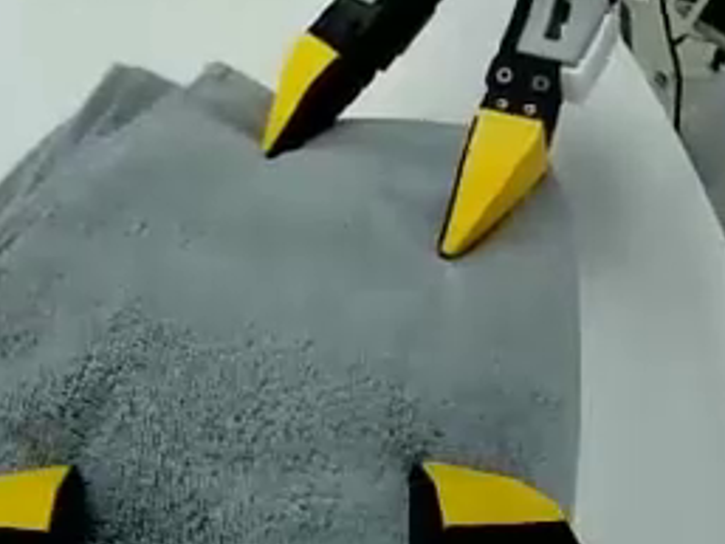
Is pixel <133, 432> nearer the camera than pixel <269, 359> is? Reply YES or NO.
Answer:
YES
Is pixel <136, 373> nearer the camera than pixel <379, 201> is? Reply YES or NO.
Answer:
YES
Find the real distance, not the image one, between pixel <379, 201> and pixel <269, 359>. I need it in mm.
Answer:
My estimate is 72 millimetres.
How far are pixel <610, 367> and pixel <128, 125> from each other? I need it in mm.
Answer:
Roughly 191 millimetres in a straight line.
